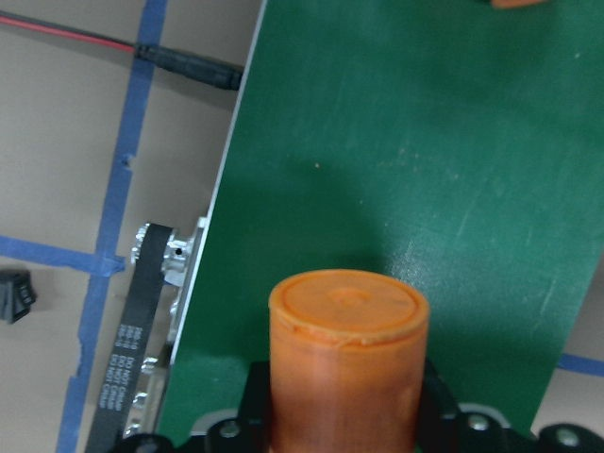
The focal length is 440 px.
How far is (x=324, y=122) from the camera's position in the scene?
149 millimetres

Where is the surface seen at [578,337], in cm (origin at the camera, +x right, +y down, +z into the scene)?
(16.6, 6.6, 26.4)

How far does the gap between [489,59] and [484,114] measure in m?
0.019

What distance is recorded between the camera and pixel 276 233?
154 millimetres

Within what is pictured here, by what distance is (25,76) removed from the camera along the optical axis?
7.85 inches

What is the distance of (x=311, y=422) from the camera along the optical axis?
0.414ft

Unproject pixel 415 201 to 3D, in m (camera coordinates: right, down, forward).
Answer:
(0.040, -0.010, 0.158)

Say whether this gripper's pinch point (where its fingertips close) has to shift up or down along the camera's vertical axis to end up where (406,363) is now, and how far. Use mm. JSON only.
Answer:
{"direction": "up", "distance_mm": 19}

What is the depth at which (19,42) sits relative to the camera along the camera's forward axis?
0.644 ft

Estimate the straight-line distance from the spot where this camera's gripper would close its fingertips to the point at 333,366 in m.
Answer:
0.045

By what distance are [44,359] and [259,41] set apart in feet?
0.635

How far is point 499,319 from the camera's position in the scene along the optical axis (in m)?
0.171

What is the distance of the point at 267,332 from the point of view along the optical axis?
0.528 ft

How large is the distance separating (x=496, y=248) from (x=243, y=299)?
97mm

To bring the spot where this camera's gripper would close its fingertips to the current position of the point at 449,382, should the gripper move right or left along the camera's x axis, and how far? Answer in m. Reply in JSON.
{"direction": "right", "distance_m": 0.032}

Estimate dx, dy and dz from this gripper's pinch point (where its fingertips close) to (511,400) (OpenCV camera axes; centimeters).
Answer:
(7.2, 1.3, 1.7)

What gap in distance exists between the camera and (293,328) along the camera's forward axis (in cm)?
12.4

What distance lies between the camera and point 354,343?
0.388ft

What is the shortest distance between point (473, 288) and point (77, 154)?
187 mm

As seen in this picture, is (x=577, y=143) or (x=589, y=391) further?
(x=589, y=391)

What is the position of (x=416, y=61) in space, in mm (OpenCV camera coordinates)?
(38, -57, 149)

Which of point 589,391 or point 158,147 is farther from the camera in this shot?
point 589,391

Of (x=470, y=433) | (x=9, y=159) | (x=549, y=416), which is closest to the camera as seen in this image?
(x=470, y=433)

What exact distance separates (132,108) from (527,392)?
214mm

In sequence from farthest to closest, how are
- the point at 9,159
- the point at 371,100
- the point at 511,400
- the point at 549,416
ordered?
1. the point at 549,416
2. the point at 9,159
3. the point at 511,400
4. the point at 371,100

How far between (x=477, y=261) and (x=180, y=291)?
11.4 centimetres

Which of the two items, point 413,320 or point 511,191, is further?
point 511,191
